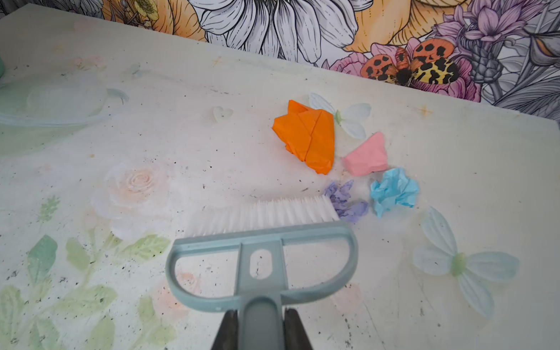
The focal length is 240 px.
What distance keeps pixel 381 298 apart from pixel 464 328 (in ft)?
0.267

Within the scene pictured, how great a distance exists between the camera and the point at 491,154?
1.243 ft

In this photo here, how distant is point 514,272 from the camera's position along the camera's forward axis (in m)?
0.284

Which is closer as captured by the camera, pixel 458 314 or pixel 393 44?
pixel 458 314

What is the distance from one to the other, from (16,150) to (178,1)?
368 millimetres

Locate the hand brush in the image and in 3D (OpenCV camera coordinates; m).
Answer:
[261,246], at (-0.010, 0.034, 0.119)

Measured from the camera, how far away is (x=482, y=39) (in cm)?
39.5

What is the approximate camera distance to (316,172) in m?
0.341

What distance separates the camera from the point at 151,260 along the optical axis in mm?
255

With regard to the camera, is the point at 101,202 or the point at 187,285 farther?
the point at 101,202

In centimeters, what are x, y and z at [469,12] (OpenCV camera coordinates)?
(26.6, -21.5, 37.5)

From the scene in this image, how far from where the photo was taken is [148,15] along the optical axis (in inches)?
20.09

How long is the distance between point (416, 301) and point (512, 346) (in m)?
0.089

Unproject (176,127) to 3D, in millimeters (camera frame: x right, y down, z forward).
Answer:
(-162, -68, 365)

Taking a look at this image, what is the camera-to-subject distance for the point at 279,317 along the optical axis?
0.269 feet

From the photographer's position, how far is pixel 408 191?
0.317m

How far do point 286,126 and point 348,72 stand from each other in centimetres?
23.0

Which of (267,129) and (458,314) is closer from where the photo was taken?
(458,314)
